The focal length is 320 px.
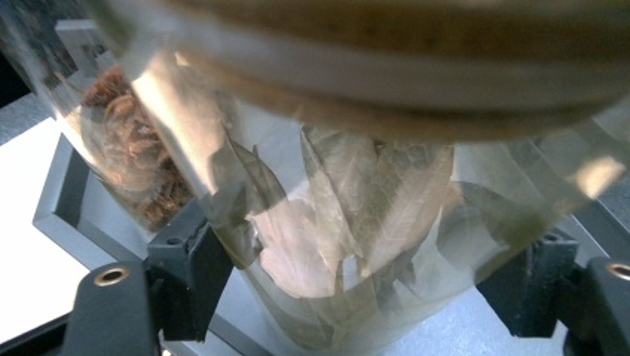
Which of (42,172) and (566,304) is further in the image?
(42,172)

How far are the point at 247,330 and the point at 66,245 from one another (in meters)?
0.094

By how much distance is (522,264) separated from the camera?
0.245 feet

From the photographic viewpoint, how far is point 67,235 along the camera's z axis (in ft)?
0.503

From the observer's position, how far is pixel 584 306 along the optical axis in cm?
6.5

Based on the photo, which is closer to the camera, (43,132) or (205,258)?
(205,258)

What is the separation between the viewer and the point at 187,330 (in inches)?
2.90

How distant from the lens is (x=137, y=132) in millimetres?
123

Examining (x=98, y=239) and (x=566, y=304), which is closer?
(x=566, y=304)

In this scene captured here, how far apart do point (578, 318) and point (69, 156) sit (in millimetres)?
231

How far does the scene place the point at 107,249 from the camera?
16.2 cm

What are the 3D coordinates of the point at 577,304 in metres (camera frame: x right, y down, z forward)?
(0.055, 0.026, 0.067)

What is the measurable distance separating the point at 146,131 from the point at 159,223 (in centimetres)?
5.3

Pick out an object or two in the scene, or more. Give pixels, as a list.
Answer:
- glass (349,245)

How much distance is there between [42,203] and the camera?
0.162 metres

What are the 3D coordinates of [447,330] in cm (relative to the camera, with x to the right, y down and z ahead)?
(6.4, 7.4, 15.5)

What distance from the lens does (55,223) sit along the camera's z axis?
0.157m

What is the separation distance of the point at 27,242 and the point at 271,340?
0.297 m
